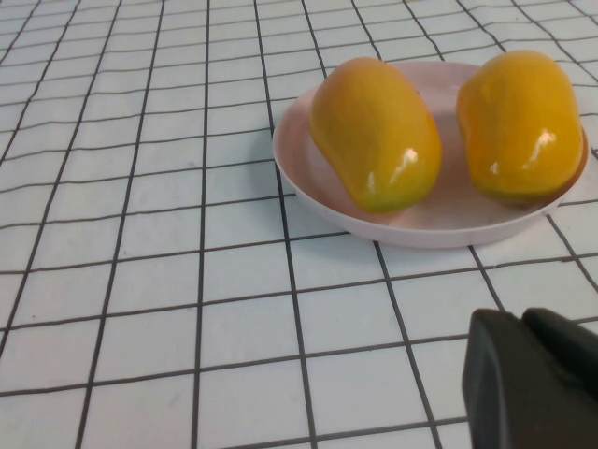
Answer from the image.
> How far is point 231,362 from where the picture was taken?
25.7 cm
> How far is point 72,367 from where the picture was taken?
26.3 cm
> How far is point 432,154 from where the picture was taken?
29.2 cm
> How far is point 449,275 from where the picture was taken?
28.3 cm
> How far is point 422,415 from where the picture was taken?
22.9 cm
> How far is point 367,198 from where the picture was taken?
28.9 cm
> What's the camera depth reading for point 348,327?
26.5 cm
